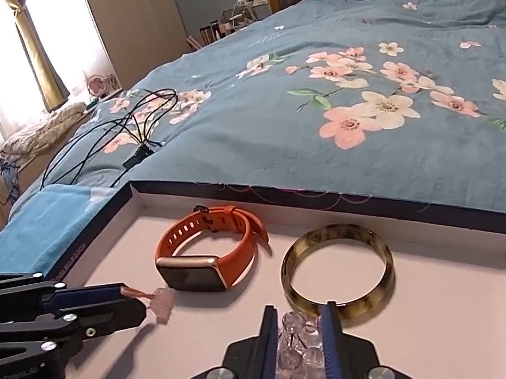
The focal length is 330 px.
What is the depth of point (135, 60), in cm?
201.3
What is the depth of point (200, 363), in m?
0.158
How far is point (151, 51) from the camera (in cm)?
211.4
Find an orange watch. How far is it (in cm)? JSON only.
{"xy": [184, 273], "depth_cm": 18.2}
